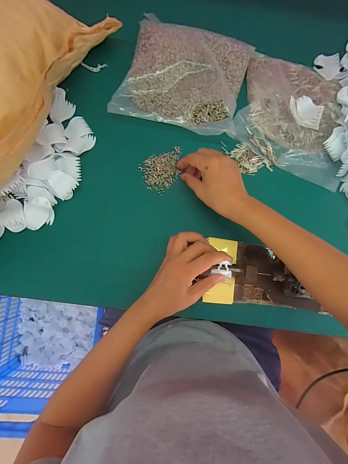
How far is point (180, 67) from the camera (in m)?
0.39
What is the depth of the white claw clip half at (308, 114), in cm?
41.3
